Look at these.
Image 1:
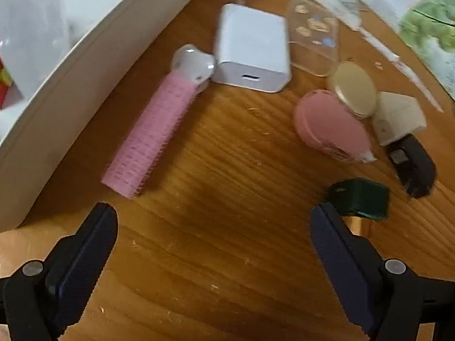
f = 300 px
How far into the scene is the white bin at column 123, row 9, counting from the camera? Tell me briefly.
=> Around 12.5cm.
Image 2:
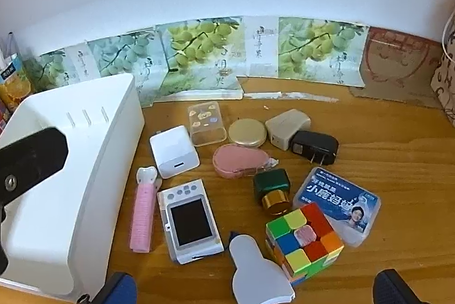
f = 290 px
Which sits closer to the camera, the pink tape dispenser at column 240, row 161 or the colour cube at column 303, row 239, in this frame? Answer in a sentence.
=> The colour cube is nearer the lens.
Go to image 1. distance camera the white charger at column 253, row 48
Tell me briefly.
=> Around 20.3cm.
